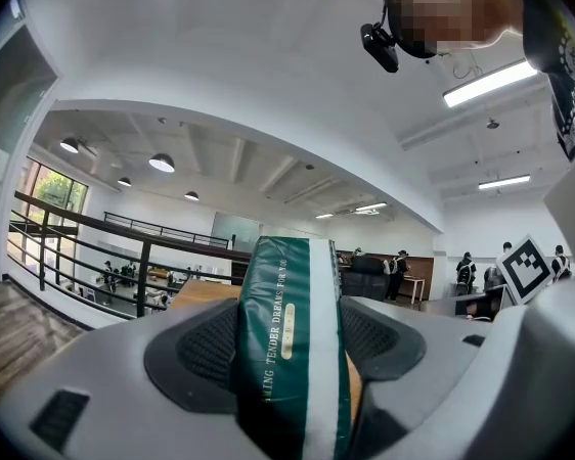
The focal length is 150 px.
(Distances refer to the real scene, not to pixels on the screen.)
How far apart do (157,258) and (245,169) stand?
15.146 feet

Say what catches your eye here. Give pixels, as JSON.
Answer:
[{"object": "packet", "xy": [295, 350]}]

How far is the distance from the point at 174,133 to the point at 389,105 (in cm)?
503.0

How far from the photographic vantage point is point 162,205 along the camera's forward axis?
501.0 centimetres

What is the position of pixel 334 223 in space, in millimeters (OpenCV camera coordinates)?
(2124, -299, 6856)

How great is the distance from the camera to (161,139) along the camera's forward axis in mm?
3398

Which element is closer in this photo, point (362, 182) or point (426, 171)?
point (362, 182)

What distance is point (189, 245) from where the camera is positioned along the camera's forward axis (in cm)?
106.8

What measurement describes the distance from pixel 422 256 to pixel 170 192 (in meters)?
9.021

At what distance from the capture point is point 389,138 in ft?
7.404

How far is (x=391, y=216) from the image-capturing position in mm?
4859

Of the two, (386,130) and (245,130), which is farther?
(386,130)

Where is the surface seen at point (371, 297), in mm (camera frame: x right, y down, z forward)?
(806, 658, 1308)

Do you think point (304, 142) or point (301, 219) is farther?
point (301, 219)

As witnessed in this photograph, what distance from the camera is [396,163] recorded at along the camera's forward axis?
229.0cm

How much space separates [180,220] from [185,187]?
129.4 centimetres

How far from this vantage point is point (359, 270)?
1.441 m

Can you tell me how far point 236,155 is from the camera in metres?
4.277
